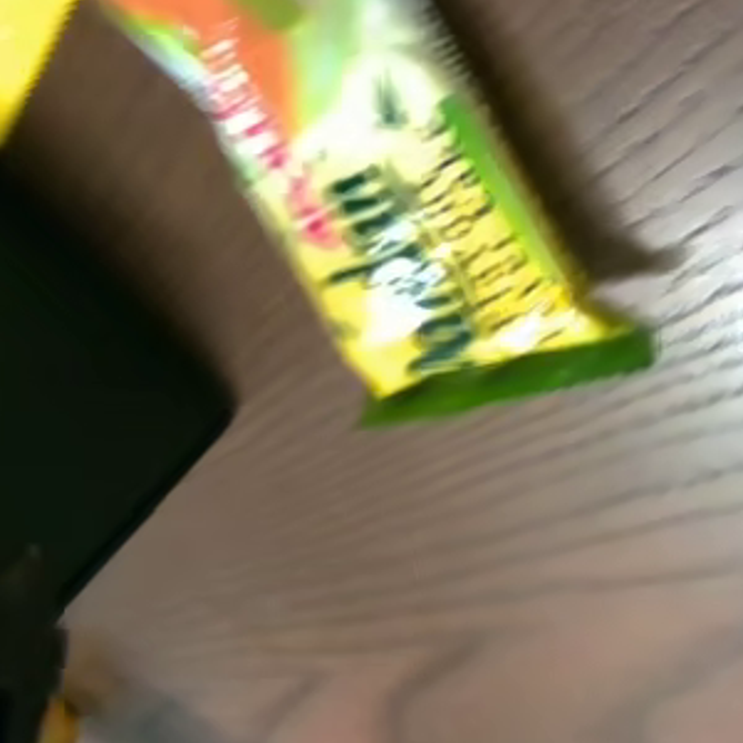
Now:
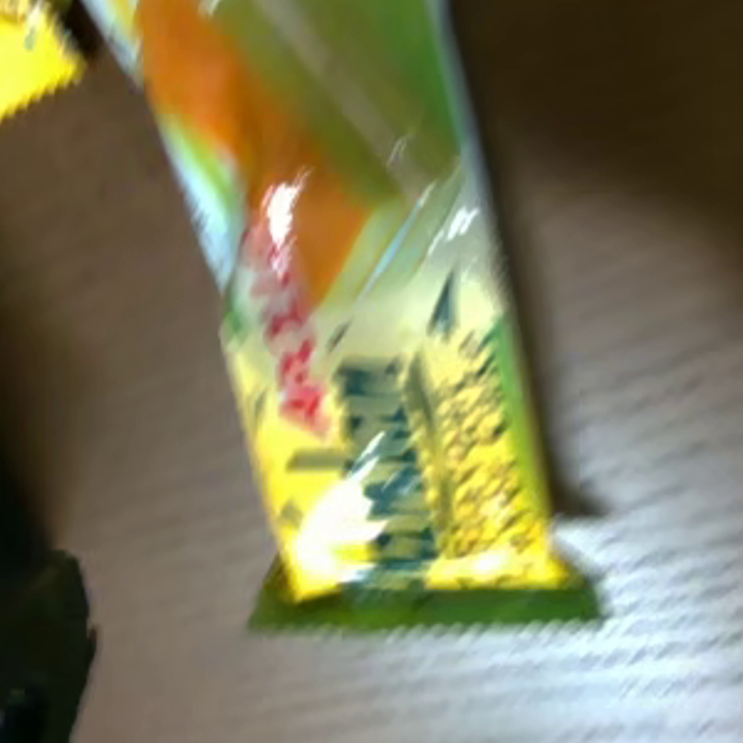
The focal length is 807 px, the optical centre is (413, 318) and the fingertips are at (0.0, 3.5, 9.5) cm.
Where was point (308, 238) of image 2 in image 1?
[260, 78]
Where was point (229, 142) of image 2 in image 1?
[170, 14]
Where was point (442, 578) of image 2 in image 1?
[486, 355]
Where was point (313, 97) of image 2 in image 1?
out of view
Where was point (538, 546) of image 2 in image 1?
[563, 308]
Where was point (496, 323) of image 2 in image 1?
[448, 104]
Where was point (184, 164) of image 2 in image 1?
[150, 47]
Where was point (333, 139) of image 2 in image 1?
out of view
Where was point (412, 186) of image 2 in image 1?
[313, 1]
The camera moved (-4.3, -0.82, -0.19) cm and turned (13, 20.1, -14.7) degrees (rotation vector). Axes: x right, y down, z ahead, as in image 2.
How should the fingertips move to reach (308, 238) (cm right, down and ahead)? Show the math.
Same point in image 1: (260, 78)
Lens distortion: small
Corrected for the turn = (260, 78) rotated by (-13, -20.1, 14.7) degrees = (2, 179)
Shift in x = 2 − 308 = -306 px
Pixels from centre = 2 − 413 = -411 px
Depth = (focal length × move right − pixels from centre × move ahead) / shift = (807 × (-4.3) − (-411) × (-0.19)) / (-306) = (-3470.1 − 78.09) / (-306) = -3548.19 / (-306) = 11.6 cm
Right of the camera = (x − centre x) × depth / focal length = (308 − 413) × 11.6 / 807 = -1.5 cm
Down from the camera = (y − centre y) × depth / focal length = (238 − 318) × 11.6 / 807 = -1.1 cm
Offset = (right, down, depth) − fingertips = (-1.5, -1.1, 11.6) − (0.0, 3.5, 9.5) = (-1.5, -4.6, 2.1) cm
Would the fingertips close on that exact spot? no
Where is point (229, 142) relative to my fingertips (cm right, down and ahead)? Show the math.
Same point in image 1: (170, 14)
Lens distortion: small
Corrected for the turn = (170, 14) rotated by (-13, -20.1, 14.7) degrees = (-79, 84)
Shift in x = -79 − 229 = -308 px
Pixels from centre = -79 − 413 = -492 px
Depth = (focal length × move right − pixels from centre × move ahead) / shift = (807 × (-4.3) − (-492) × (-0.19)) / (-308) = (-3470.1 − 93.48) / (-308) = -3563.58 / (-308) = 11.6 cm
Right of the camera = (x − centre x) × depth / focal length = (229 − 413) × 11.6 / 807 = -2.6 cm
Down from the camera = (y − centre y) × depth / focal length = (142 − 318) × 11.6 / 807 = -2.5 cm
Offset = (right, down, depth) − fingertips = (-2.6, -2.5, 11.6) − (0.0, 3.5, 9.5) = (-2.6, -6.0, 2.1) cm
Would the fingertips close on that exact spot? no
